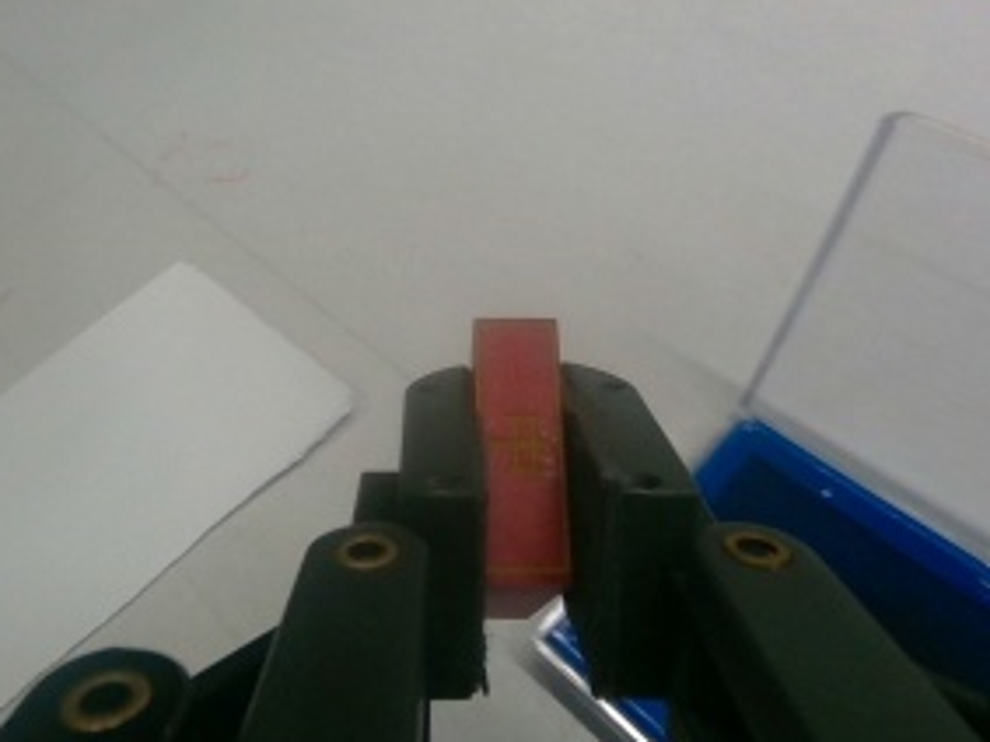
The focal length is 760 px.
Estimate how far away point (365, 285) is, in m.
0.276
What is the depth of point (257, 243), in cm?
29.8
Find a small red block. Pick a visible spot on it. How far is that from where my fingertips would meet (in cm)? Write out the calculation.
Where the fingertips would meet: at (506, 432), depth ≈ 11.2 cm
Small red block: at (519, 442), depth ≈ 9.4 cm
Forward = object depth − fingertip depth = 9.4 − 11.2 = -1.8 cm
Right of the fingertips ≈ 0.0 cm
Down from the fingertips ≈ 0.0 cm
Total distance = √(forward² + right² + down²) = √((-1.8)² + 0.0² + 0.0²) = 1.8 cm
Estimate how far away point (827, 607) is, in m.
0.062
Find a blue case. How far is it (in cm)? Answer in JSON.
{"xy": [914, 582], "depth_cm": 17.7}
